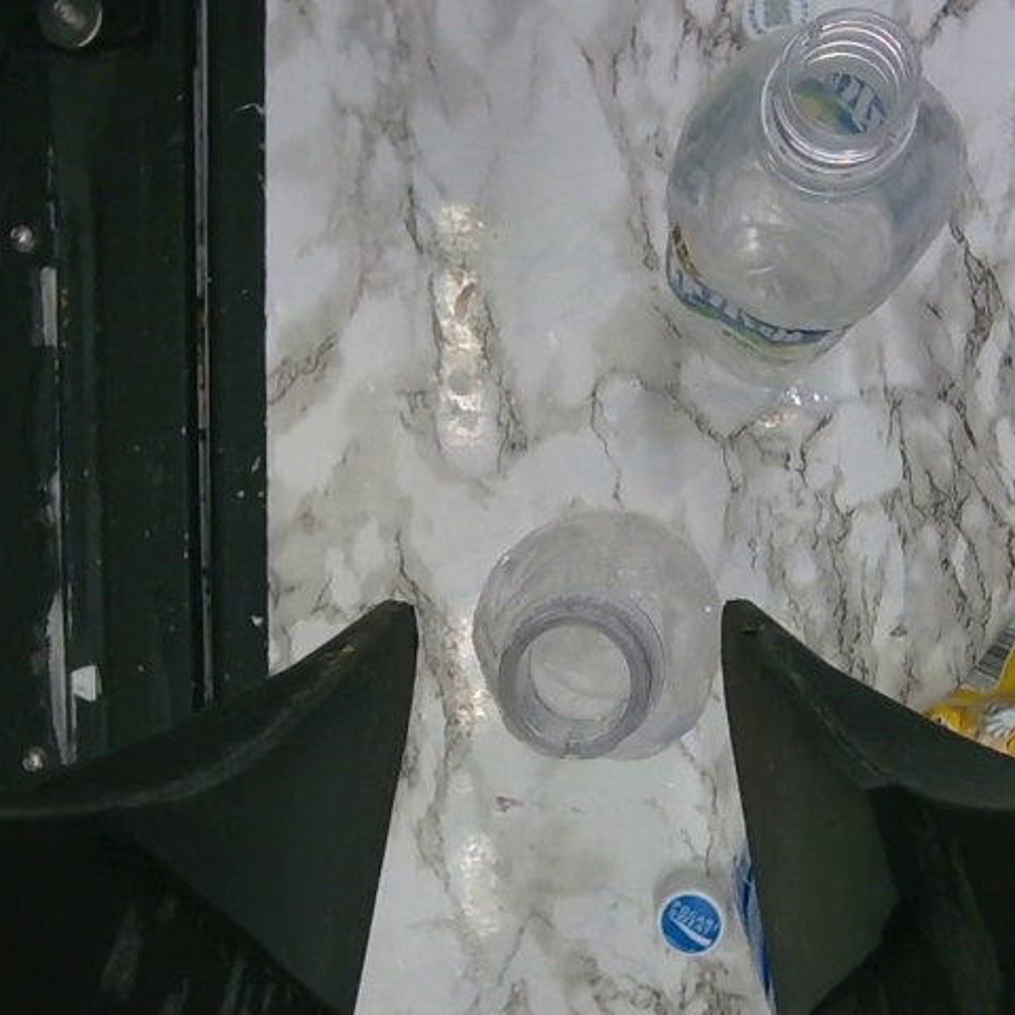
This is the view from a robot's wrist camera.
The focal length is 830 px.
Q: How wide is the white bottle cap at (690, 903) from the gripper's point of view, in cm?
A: 2.9
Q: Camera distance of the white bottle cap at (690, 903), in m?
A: 0.341
